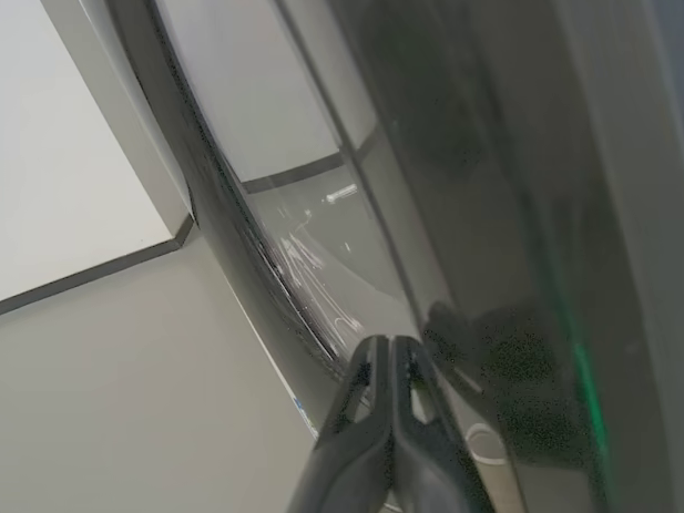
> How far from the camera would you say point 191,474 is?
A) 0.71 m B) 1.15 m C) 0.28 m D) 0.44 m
A
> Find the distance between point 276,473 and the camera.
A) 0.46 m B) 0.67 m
B
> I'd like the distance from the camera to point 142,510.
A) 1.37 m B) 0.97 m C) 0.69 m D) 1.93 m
C
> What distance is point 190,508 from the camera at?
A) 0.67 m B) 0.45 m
A
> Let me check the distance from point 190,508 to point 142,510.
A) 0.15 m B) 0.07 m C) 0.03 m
B
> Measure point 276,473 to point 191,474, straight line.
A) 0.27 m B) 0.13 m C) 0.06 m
B
